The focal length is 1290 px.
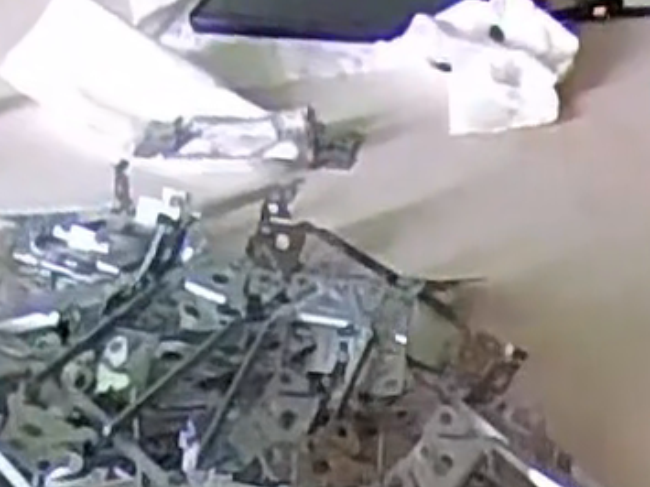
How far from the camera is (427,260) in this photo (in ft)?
1.774

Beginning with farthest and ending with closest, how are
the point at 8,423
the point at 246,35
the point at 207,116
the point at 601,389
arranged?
the point at 246,35 > the point at 207,116 > the point at 601,389 > the point at 8,423

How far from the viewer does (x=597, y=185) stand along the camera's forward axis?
583 millimetres

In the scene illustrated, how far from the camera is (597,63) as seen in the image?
0.634m

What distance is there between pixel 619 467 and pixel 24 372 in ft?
0.637

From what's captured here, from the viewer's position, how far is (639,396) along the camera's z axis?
0.461 metres

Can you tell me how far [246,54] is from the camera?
0.715 m

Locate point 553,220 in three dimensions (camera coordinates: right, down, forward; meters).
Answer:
(0.101, -0.010, 0.560)

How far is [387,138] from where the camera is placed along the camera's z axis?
62.0cm

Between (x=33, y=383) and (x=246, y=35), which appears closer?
(x=33, y=383)

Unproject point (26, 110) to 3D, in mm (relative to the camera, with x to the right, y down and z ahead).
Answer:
(-145, -66, 663)

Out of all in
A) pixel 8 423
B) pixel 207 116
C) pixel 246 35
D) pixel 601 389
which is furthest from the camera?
pixel 246 35

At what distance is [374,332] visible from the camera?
41.1 cm

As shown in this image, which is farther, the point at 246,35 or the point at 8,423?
the point at 246,35

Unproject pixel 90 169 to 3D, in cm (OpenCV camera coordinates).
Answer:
(-11.3, -3.6, 65.2)

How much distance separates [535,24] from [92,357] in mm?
322

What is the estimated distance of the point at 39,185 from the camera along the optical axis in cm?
66.4

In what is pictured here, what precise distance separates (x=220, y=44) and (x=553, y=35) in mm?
191

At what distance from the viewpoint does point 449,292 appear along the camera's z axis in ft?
1.607

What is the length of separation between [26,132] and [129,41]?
0.068 meters

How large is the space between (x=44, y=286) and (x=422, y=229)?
15.7cm

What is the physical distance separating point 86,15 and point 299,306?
28.9 centimetres
